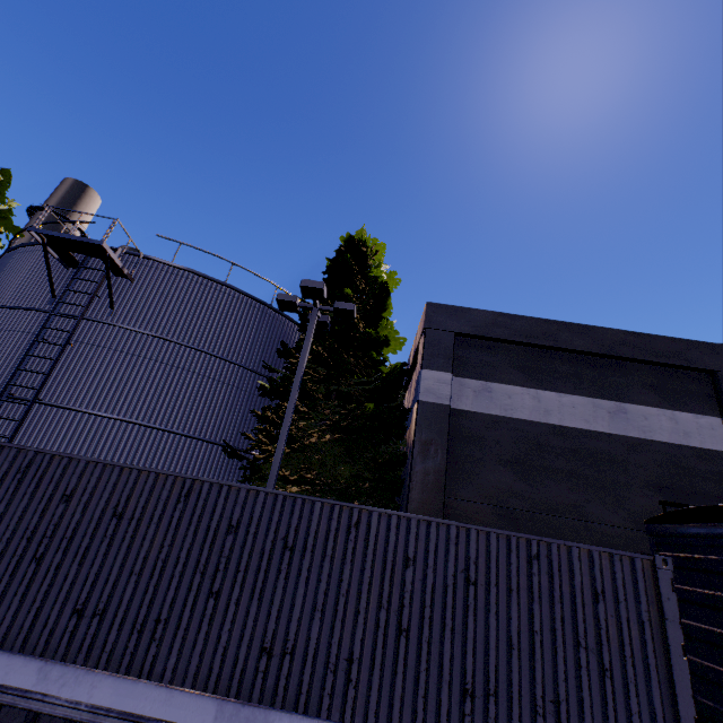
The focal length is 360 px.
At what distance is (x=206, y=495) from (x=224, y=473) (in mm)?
8528

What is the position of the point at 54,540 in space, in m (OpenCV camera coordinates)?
(-4.30, 2.51, 5.07)

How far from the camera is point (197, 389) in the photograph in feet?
43.2

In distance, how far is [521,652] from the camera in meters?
4.56

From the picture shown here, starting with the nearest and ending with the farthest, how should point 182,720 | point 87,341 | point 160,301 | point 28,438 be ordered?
point 182,720 < point 28,438 < point 87,341 < point 160,301

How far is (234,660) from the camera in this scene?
14.8 ft

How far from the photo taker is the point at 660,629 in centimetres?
466

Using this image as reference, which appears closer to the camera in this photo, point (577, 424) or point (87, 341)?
point (577, 424)

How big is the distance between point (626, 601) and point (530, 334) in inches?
319

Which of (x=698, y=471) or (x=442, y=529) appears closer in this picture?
(x=442, y=529)

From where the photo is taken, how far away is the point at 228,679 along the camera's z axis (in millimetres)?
4434

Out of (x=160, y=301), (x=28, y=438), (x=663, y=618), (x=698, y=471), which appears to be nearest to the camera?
(x=663, y=618)

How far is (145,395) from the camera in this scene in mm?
12297

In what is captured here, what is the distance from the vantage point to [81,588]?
190 inches

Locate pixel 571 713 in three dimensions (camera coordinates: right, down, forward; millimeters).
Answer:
(2500, 4198, 4312)

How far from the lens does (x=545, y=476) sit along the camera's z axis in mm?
9984

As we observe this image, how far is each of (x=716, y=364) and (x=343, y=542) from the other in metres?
13.1

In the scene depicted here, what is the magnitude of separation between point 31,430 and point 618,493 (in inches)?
676

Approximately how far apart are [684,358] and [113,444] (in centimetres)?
1814

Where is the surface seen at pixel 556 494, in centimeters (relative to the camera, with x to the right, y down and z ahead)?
(528, 359, 979)

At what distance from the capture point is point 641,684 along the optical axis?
14.5 feet

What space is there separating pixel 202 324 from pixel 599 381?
1391 cm

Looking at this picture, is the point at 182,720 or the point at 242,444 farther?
the point at 242,444
